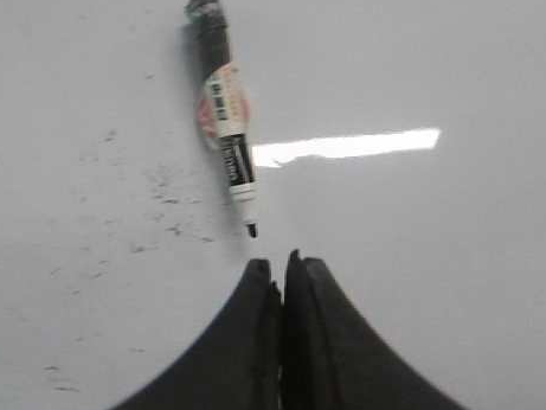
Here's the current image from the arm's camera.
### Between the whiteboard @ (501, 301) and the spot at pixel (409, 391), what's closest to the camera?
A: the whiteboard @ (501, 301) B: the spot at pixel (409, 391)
B: the spot at pixel (409, 391)

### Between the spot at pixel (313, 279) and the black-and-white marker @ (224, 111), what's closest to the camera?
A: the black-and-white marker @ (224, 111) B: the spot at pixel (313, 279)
B: the spot at pixel (313, 279)

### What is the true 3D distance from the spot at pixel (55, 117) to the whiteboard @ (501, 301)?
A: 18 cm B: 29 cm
B: 29 cm

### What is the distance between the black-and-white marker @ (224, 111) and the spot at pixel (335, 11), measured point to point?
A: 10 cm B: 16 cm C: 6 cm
A: 10 cm

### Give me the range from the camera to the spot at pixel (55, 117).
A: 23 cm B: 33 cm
B: 33 cm

